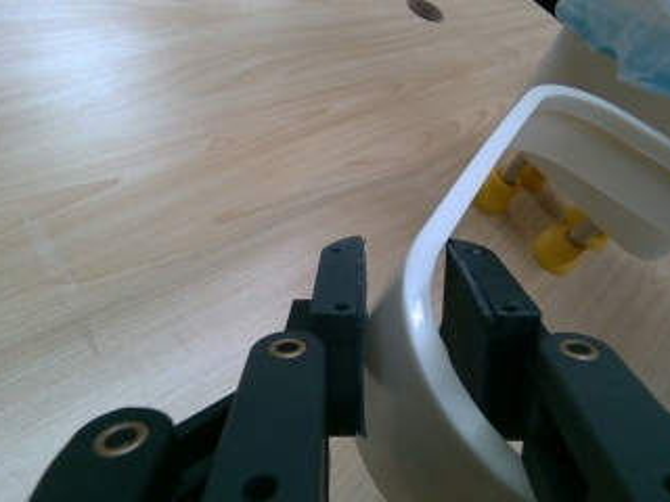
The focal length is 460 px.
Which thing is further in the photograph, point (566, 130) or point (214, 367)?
point (214, 367)

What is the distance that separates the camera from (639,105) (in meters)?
0.231

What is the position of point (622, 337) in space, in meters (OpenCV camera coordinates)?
(0.219, 0.066, 0.330)

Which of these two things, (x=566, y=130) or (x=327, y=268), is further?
(x=566, y=130)

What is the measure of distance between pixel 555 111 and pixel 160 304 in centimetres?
21.3

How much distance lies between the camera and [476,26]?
56.0 centimetres

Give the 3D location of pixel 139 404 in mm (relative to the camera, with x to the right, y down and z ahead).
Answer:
(-91, 72, 217)

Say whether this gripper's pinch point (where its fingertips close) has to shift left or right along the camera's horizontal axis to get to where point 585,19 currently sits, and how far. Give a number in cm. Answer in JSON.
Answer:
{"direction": "right", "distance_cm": 11.7}

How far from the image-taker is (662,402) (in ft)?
1.004

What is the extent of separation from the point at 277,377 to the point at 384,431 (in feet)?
0.102

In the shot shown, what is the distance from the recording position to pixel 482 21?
0.571 metres

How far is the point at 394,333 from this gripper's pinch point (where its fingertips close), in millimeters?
32

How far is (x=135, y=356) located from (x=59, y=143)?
0.149 m

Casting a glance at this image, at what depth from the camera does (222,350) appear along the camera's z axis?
0.797 ft

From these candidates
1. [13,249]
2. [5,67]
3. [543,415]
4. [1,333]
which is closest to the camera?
[543,415]

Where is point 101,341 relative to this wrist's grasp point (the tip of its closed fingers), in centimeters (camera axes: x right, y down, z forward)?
(-13.1, 3.7, 11.6)

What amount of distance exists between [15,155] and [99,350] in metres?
0.134

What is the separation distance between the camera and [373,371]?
0.087 m

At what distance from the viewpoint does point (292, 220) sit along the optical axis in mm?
304

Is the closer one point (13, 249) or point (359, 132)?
point (13, 249)

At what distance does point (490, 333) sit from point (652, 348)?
344 mm

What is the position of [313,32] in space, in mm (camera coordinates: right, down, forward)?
(-21, -212, 441)

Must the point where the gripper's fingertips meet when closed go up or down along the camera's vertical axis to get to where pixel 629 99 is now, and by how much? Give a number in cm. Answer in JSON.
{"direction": "up", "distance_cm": 9.0}

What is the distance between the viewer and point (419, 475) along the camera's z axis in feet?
0.257

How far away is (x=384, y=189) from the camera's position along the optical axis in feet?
1.132

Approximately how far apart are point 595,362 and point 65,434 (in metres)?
0.218

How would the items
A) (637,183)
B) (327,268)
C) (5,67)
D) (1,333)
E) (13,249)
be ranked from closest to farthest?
(327,268), (637,183), (1,333), (13,249), (5,67)
